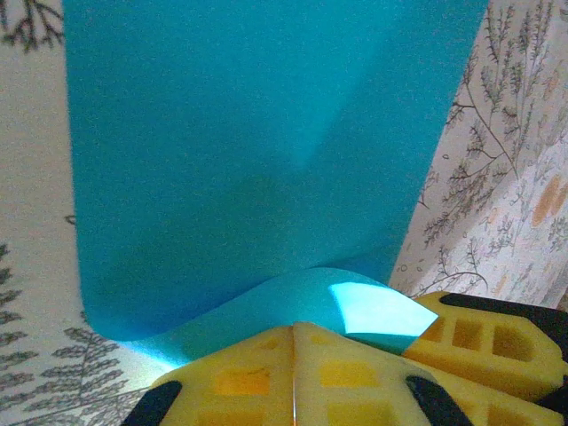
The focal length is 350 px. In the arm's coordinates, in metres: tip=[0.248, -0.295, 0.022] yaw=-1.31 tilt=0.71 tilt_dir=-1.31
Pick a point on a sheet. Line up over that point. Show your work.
Sheet: at (248, 151)
Where the gripper would land: (277, 326)
Offset right in the picture ≈ -0.006 m
Offset up in the picture ≈ 0.052 m
Picture right, in the arm's axes = (cos(yaw), sin(yaw)) = (cos(-1.31), sin(-1.31)) = (0.258, -0.966)
Picture up, in the arm's axes = (-sin(yaw), cos(yaw)) = (0.966, 0.258)
Move = offset right × picture right + offset up × picture up = -0.006 × (0.258, -0.966) + 0.052 × (0.966, 0.258) = (0.049, 0.019) m
New position = tip + move = (0.248, -0.295) + (0.049, 0.019) = (0.297, -0.276) m
Distance to move = √(0.049² + 0.019²) = 0.053 m
Lined up before moving (within 0.02 m)? 0.053 ≥ 0.02, so no
